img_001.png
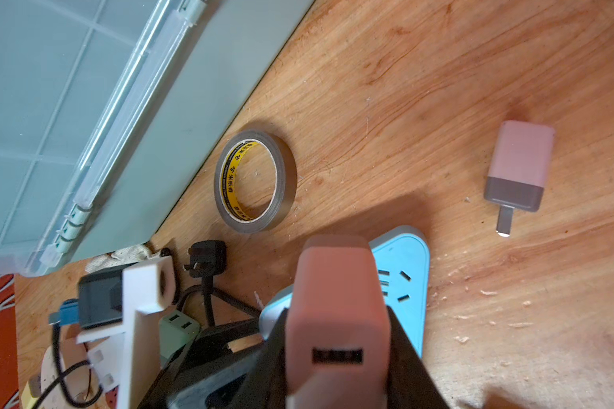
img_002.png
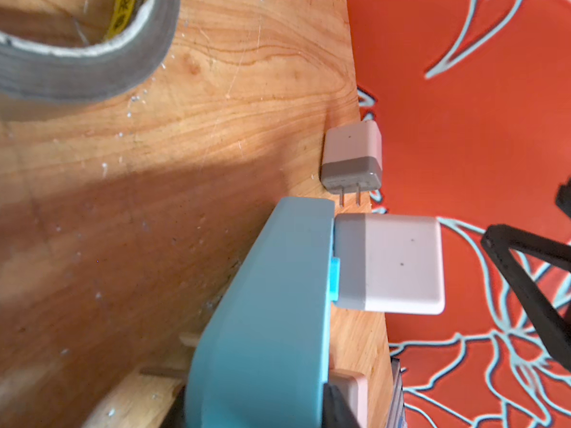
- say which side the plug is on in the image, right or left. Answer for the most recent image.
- right
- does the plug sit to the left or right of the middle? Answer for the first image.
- right
